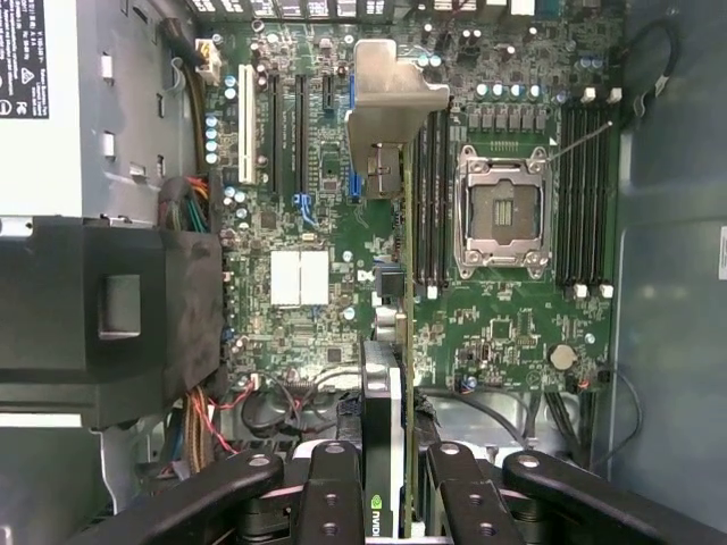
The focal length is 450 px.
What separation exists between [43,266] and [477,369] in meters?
0.294

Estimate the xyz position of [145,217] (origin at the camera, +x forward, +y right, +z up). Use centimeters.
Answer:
(26.2, -12.8, 3.6)

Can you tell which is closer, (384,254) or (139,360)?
(139,360)

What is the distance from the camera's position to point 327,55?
339 millimetres

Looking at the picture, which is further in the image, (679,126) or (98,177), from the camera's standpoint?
(679,126)

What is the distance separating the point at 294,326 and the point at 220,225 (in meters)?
0.096

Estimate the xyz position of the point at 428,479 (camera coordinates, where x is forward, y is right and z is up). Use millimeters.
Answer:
(100, 15, -45)

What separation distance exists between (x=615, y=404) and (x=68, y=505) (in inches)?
15.25

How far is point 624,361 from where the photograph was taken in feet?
1.120

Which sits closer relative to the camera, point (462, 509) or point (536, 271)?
point (462, 509)

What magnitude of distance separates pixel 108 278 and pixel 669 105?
358 mm

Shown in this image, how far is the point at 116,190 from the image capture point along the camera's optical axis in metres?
0.231

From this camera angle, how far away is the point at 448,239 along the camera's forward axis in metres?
0.348

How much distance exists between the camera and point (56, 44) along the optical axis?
197 millimetres

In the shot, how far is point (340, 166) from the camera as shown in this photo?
1.131 ft

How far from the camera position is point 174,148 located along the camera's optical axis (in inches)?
12.00

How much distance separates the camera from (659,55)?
11.90 inches

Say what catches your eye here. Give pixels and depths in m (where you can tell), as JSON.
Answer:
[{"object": "gpu", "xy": [403, 341]}, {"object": "CPU socket", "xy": [500, 215], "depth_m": 0.347}, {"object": "green motherboard", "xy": [318, 215], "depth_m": 0.345}]
